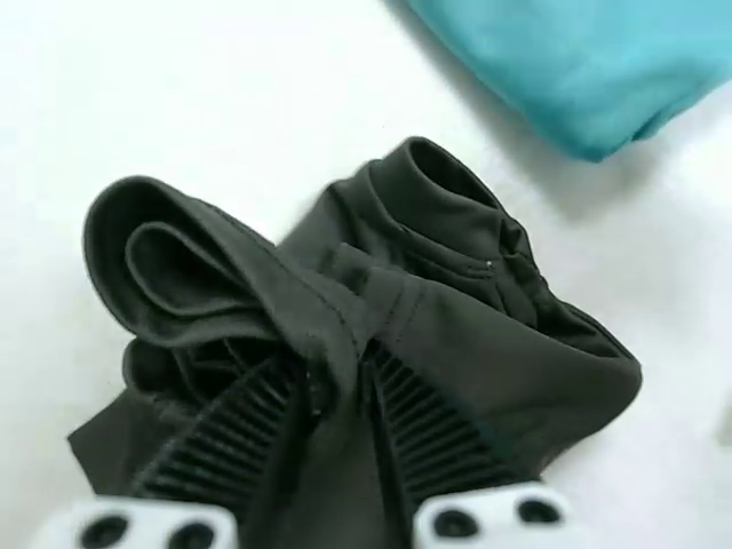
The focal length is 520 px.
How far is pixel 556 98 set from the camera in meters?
0.186

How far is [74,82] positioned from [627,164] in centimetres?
22.4

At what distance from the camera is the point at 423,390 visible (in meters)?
0.105

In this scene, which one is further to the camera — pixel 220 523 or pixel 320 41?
pixel 320 41

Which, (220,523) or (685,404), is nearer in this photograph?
(220,523)

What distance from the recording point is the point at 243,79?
21.1 centimetres

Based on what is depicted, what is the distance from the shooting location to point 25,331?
0.211 metres

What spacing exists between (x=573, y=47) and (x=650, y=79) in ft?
0.092

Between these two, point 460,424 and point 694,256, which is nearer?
point 460,424

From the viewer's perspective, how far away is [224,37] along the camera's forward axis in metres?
0.212

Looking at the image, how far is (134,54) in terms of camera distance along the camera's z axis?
0.703ft

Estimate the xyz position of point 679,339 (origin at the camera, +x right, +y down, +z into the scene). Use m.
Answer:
(0.117, 0.024, 0.194)

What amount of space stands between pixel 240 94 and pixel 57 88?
78mm

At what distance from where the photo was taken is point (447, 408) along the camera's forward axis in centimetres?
10.0

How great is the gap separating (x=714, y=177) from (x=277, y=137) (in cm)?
16.9

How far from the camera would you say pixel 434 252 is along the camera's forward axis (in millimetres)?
173

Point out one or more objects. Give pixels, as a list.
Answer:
- crumpled black shirt (458,321)

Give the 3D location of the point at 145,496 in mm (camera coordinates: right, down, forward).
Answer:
(-34, 34, 80)
